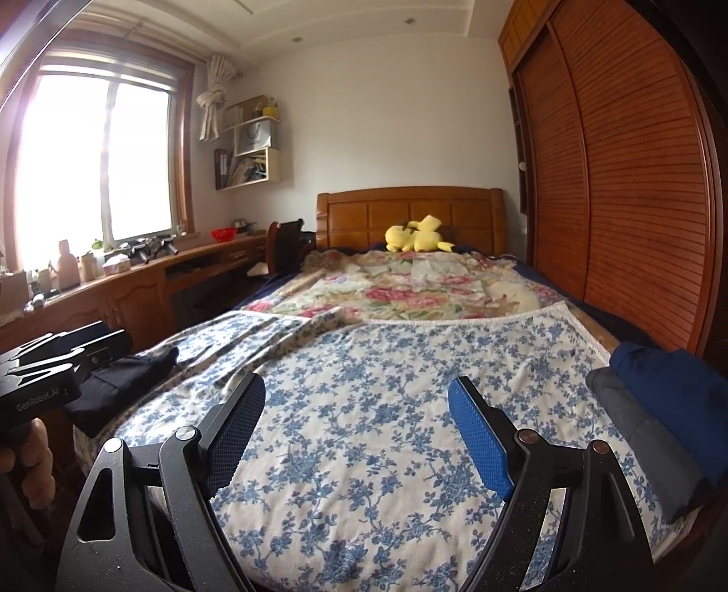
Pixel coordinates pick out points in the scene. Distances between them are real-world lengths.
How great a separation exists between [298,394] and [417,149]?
6.524 feet

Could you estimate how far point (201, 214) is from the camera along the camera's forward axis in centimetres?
194.3

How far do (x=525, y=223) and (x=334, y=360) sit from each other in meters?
1.959

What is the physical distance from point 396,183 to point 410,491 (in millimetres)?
2077

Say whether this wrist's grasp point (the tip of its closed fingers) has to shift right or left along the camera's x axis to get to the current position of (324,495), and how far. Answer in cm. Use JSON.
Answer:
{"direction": "left", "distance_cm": 4.4}

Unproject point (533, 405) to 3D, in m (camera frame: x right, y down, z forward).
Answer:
(0.345, 0.201, 0.440)

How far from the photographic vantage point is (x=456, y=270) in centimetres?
154.5

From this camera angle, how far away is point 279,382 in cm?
61.8

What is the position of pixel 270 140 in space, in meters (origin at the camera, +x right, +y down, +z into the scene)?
(-0.694, -1.312, 1.926)

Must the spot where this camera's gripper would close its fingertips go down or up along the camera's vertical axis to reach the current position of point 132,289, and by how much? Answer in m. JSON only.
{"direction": "up", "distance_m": 0.097}

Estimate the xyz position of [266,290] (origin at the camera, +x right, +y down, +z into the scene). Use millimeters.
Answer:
(-459, -60, 1379)

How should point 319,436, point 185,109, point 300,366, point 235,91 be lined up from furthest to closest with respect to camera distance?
point 235,91 > point 185,109 > point 300,366 > point 319,436

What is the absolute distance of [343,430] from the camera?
18.00 inches

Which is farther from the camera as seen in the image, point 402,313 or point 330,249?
point 330,249

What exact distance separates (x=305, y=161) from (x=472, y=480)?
2.356 metres

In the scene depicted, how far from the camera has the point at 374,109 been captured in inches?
72.79

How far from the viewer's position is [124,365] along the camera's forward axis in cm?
54.5

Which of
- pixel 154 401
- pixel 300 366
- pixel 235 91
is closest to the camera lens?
pixel 154 401

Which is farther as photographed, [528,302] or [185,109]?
[185,109]

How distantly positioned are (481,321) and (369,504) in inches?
27.13

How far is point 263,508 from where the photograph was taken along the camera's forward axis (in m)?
0.280

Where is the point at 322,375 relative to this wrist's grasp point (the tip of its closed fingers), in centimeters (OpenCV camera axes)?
(-8.1, 13.6, 51.7)

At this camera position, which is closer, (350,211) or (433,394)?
(433,394)

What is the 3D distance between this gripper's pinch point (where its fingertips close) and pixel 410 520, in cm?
27.0

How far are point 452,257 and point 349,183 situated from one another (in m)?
1.025

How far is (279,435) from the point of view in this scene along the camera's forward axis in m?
0.443

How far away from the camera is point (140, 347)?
105.7cm
